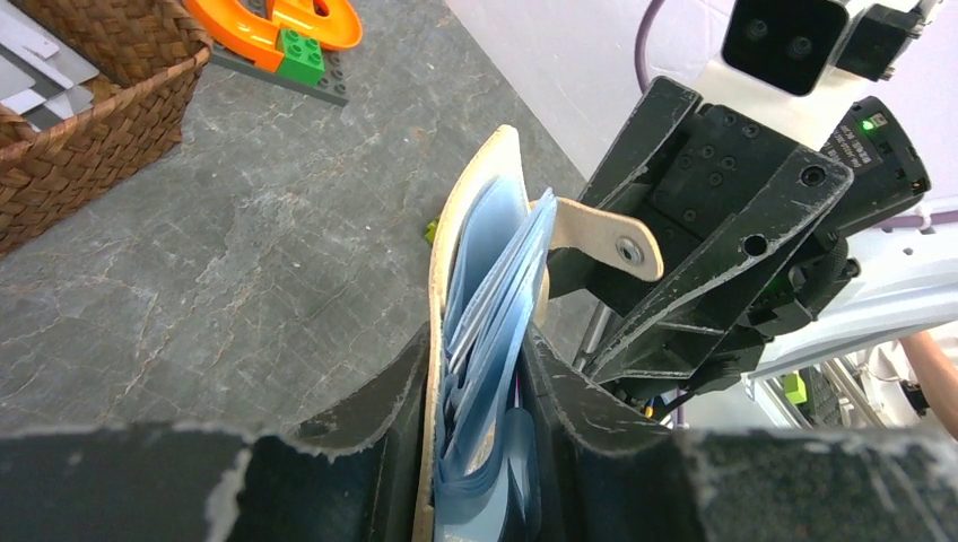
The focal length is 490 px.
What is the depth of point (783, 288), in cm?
29.4
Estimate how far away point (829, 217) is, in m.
0.260
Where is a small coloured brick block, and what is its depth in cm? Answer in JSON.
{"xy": [301, 67], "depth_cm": 36.9}
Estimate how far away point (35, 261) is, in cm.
22.5
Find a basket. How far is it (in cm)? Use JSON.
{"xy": [141, 38], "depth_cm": 26.7}
